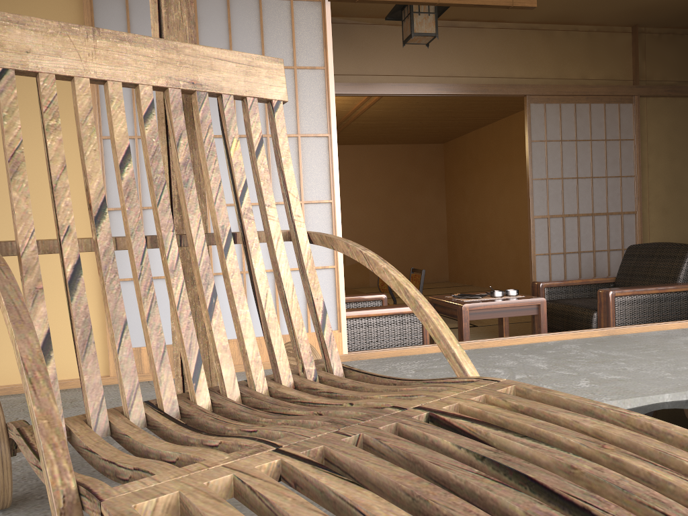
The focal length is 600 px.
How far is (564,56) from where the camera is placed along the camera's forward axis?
4.71 m

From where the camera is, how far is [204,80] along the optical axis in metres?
1.22

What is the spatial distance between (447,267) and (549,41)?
6438mm

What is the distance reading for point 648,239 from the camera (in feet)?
16.3

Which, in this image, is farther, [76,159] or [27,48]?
[76,159]

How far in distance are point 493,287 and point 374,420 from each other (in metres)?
8.73

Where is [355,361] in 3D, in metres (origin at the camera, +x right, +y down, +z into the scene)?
(0.05, 0.40, 2.61)

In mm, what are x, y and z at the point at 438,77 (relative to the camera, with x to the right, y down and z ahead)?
(710, -1447, 4481)

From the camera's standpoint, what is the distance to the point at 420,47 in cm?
444

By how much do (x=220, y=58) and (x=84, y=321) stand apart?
62cm

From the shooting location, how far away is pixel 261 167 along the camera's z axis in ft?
4.16

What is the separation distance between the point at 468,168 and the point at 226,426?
30.8 ft

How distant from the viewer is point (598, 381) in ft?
6.80

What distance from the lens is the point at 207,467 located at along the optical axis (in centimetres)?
63

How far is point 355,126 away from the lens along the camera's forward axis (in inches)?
340

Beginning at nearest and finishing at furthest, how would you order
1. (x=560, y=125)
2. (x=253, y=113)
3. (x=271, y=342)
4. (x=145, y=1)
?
(x=271, y=342) < (x=253, y=113) < (x=145, y=1) < (x=560, y=125)

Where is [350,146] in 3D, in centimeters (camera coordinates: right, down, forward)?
(11, -215, 1036)

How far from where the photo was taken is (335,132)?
258cm

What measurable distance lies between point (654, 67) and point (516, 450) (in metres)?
5.18

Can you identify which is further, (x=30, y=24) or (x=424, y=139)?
(x=424, y=139)

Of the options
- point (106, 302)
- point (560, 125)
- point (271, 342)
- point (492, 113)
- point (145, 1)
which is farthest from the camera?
point (492, 113)

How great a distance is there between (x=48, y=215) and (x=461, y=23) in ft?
11.1
